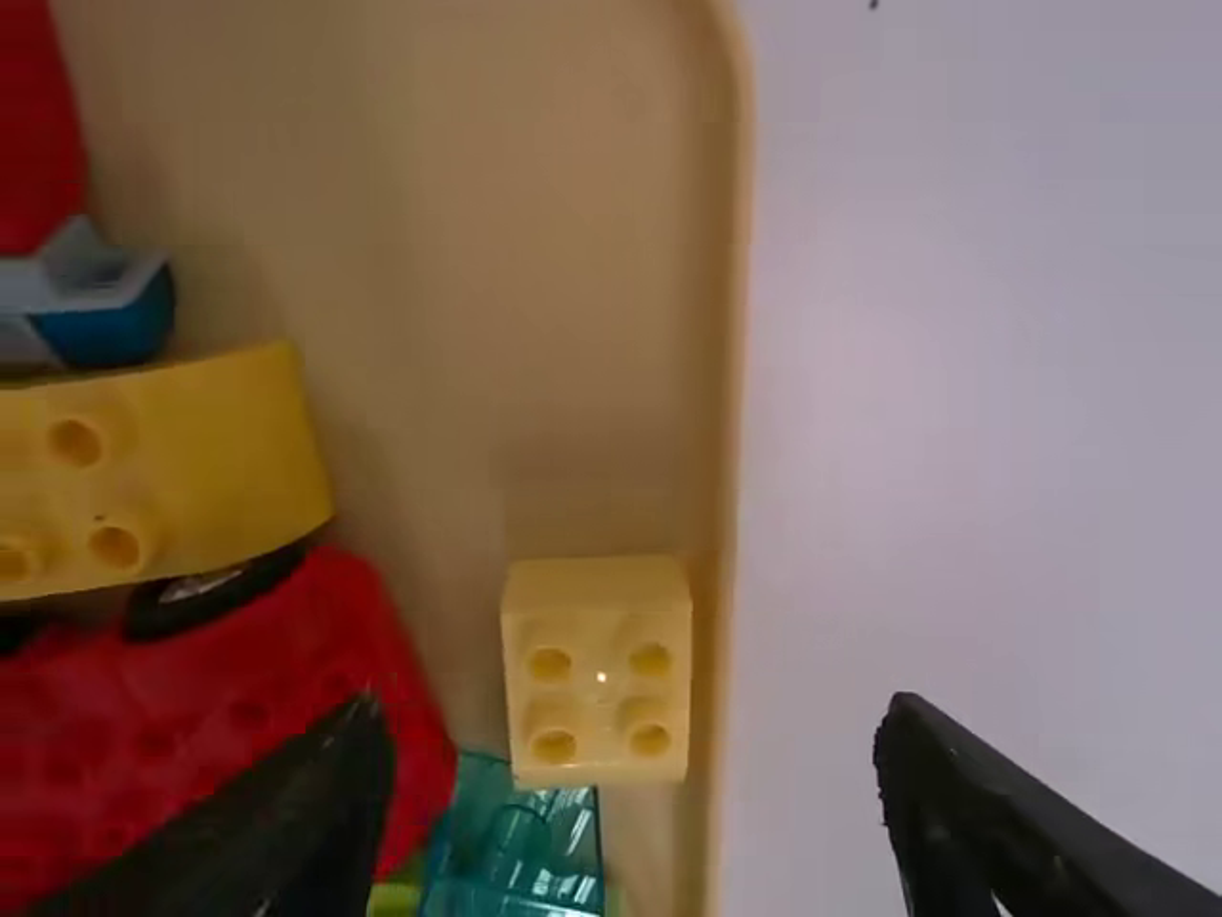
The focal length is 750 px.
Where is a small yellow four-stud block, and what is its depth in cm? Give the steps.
Position in the image: (596, 671)
Edge pixels: (595, 558), (602, 783)
Size in the image = √((602 - 595)² + (783 - 558)²) = 225 px
True size ≈ 4.1 cm
Distance from the camera = focal length · true size / size in the image = 750 · 4.1 / 225 = 13.7 cm
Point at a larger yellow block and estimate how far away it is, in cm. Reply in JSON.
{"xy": [151, 470], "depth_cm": 10.7}
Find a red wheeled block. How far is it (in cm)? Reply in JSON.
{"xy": [212, 726], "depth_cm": 11.5}
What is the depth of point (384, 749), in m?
0.09
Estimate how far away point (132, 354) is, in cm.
10.7
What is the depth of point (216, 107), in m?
0.11
